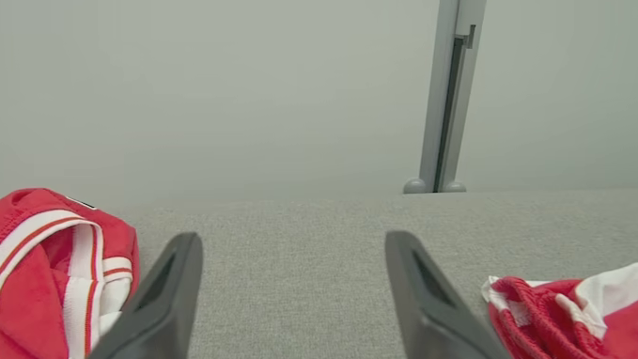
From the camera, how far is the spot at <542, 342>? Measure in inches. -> about 10.2 inches
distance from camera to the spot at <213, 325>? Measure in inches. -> about 12.3 inches
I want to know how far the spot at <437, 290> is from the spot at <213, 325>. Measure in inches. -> about 10.1 inches
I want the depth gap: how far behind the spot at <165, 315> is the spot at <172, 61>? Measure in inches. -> about 26.1 inches
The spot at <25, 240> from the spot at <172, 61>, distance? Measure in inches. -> about 20.0 inches
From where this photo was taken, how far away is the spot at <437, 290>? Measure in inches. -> about 3.4 inches
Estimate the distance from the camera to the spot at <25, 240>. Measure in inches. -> about 11.2 inches
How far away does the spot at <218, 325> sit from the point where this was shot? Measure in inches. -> about 12.3 inches
